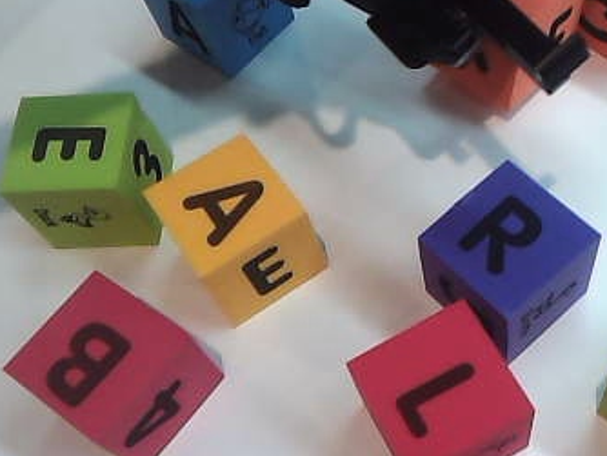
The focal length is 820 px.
> How far does the camera sit from the green block seen at <84, 166>?
0.367 metres
> What distance is the point at <179, 293> from the camera at?
0.386 metres
> Camera distance of the red block seen at <437, 398>?
0.286 metres
> What is the distance between the camera and the purple block seen at <506, 253>?
0.308 metres
> The yellow block seen at <237, 224> vs the point at <191, 151>: is the first one nearer the camera? (Y/N)
Y
> What's the camera depth reading for the point at <424, 113>?
0.407 metres
> I want the one farther from the camera, the point at <249, 89> or the point at <84, 286>.
the point at <249, 89>
> Straight-line distance, the red block seen at <437, 398> to the purple block seen at <506, 253>?
0.063 metres
